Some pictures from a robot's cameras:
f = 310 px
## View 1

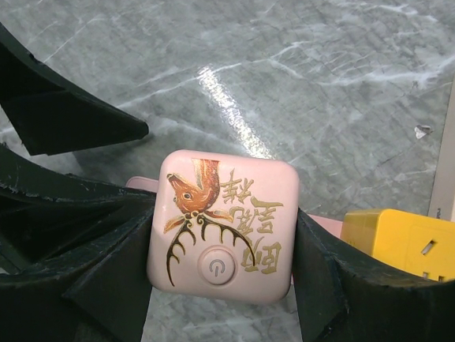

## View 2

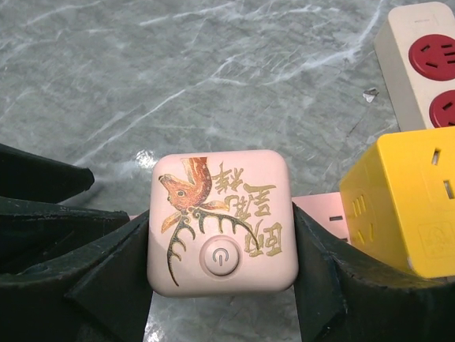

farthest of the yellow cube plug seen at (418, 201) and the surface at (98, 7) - the surface at (98, 7)
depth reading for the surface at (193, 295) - 11.0 centimetres
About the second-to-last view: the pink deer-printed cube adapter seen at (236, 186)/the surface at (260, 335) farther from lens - the surface at (260, 335)
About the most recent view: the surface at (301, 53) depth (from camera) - 22.4 centimetres
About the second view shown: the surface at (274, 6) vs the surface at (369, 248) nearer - the surface at (369, 248)
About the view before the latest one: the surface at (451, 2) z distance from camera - 22.8 centimetres
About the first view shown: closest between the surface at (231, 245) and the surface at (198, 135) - the surface at (231, 245)
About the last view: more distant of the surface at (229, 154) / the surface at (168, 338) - the surface at (168, 338)
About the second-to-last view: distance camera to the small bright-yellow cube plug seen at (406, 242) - 12.9 centimetres
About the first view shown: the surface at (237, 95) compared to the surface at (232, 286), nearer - the surface at (232, 286)
